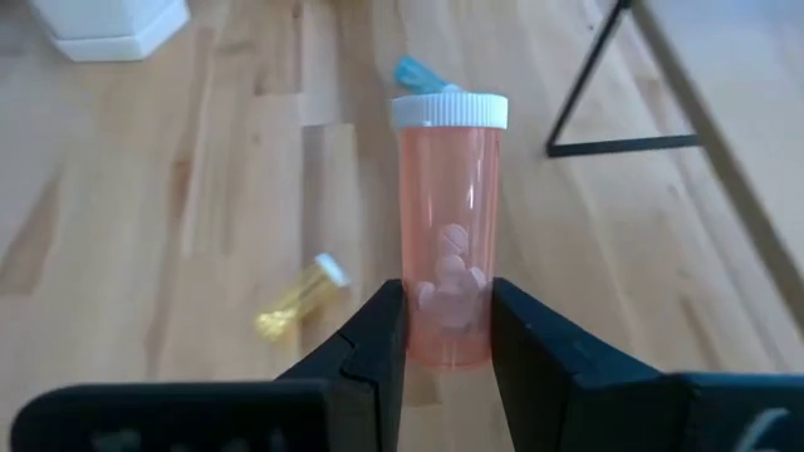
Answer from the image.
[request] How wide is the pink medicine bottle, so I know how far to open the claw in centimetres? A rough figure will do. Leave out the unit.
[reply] 2
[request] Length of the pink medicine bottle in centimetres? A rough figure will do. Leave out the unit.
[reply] 6
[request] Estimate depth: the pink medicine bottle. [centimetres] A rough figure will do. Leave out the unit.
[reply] 9
